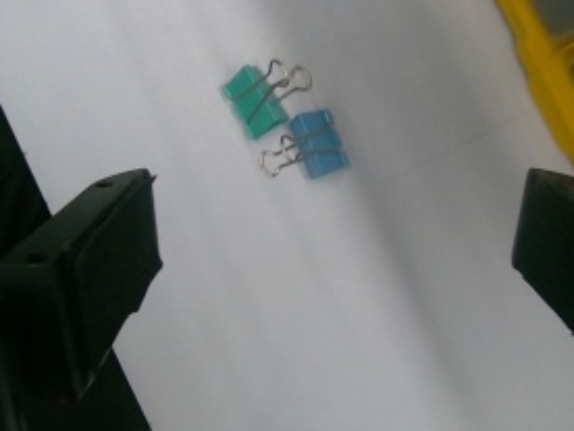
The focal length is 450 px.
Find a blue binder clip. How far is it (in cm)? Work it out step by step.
Location: (312, 142)
Edge pixels: (258, 163), (337, 135)
Size in the image = √((337 − 258)² + (163 − 135)²) = 84 px
True size ≈ 5.6 cm
Distance = focal length × true size ÷ size in the image = 450 × 5.6 ÷ 84 = 30.0 cm
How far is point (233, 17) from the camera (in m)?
0.311
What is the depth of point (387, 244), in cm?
30.9
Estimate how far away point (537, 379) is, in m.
0.308
